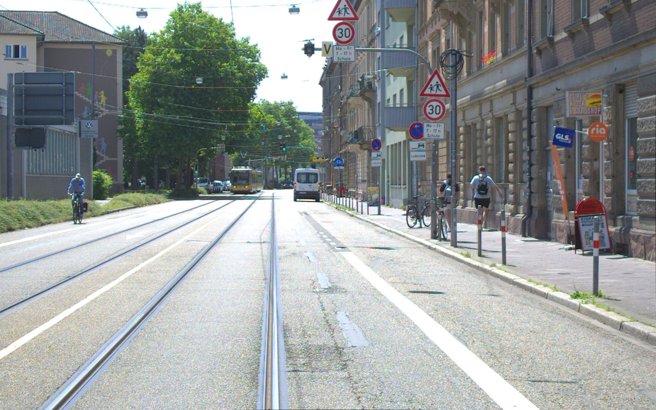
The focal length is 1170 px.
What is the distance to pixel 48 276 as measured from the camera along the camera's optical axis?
1758 cm

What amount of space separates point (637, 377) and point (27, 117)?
52265 mm

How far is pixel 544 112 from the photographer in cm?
2992

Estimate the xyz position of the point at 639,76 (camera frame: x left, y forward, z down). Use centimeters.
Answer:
(-591, 2203, -232)

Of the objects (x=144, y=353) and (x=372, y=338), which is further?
(x=372, y=338)

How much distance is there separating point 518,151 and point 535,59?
3642 millimetres

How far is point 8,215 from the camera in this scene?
3463cm

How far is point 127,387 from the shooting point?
336 inches

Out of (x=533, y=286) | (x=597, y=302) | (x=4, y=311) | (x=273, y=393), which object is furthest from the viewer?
(x=533, y=286)

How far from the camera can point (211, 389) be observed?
852 centimetres

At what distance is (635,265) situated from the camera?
65.4 feet

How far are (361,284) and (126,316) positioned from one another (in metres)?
5.21

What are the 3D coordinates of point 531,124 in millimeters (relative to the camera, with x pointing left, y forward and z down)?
(-5651, 32231, -2100)

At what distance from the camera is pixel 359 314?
13163mm

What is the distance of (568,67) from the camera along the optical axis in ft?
88.5

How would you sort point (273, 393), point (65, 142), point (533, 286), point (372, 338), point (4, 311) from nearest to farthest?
point (273, 393) < point (372, 338) < point (4, 311) < point (533, 286) < point (65, 142)

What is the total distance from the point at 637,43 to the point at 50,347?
1452 cm

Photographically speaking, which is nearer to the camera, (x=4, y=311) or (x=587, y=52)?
(x=4, y=311)

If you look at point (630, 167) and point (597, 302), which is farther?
point (630, 167)

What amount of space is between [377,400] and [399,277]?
10818 millimetres

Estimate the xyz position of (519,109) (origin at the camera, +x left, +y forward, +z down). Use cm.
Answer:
(-554, 3348, -259)

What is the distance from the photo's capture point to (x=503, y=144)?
35773 mm

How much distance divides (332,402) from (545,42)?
74.3 feet
